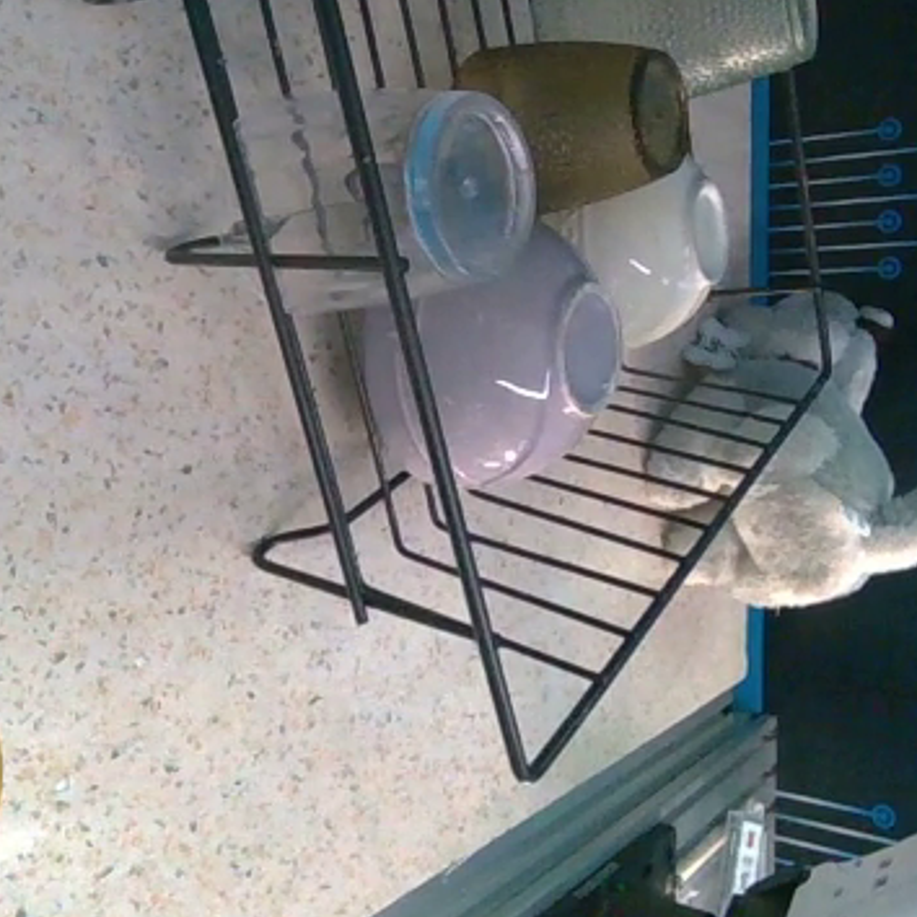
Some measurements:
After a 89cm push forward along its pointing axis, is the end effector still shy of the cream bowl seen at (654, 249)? no
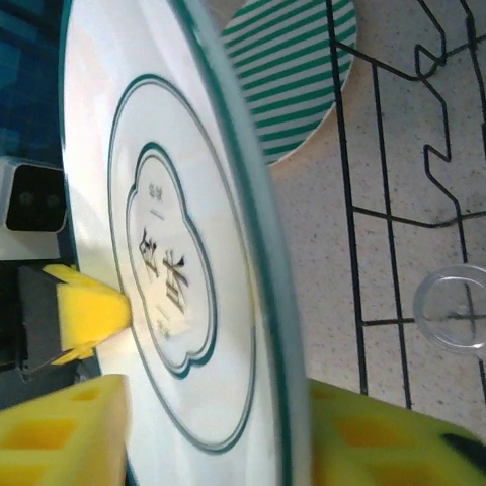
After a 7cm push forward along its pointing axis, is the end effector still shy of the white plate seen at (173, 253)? no
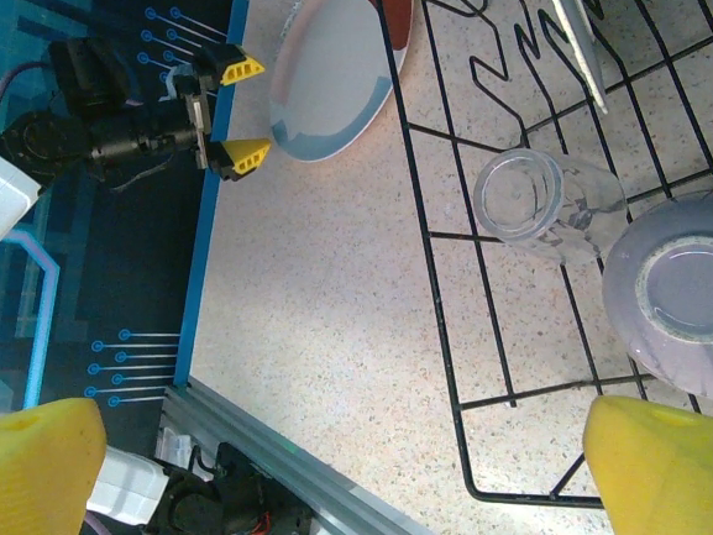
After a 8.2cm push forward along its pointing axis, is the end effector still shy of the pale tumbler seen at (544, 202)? yes
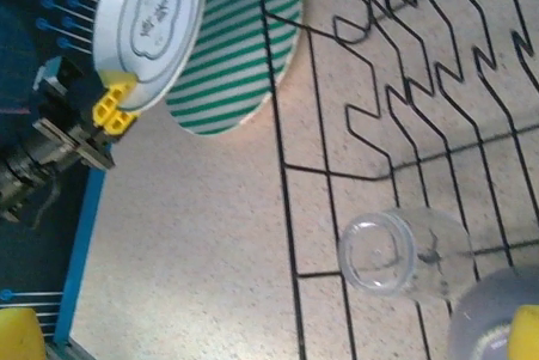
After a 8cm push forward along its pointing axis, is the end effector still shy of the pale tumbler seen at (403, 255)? yes
